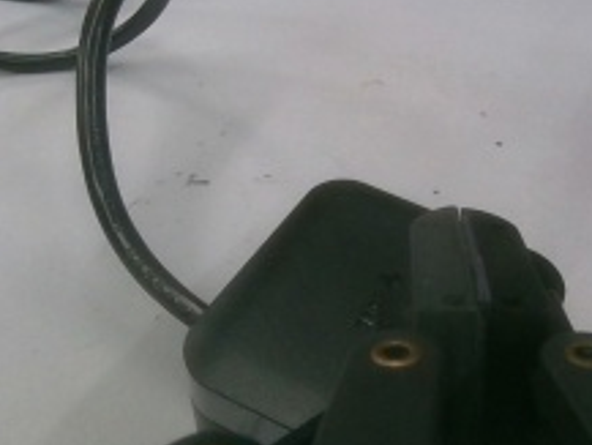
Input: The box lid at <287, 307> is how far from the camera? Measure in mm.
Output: 109 millimetres
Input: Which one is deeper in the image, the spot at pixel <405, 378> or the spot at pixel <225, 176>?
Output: the spot at pixel <225, 176>
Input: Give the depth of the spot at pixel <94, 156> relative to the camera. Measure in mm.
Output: 163 millimetres
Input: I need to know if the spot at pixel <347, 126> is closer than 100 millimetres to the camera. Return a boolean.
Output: false
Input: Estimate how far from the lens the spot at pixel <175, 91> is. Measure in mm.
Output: 258 millimetres
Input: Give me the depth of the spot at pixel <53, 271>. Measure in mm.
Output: 189 millimetres
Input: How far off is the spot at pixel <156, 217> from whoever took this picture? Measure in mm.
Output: 206 millimetres
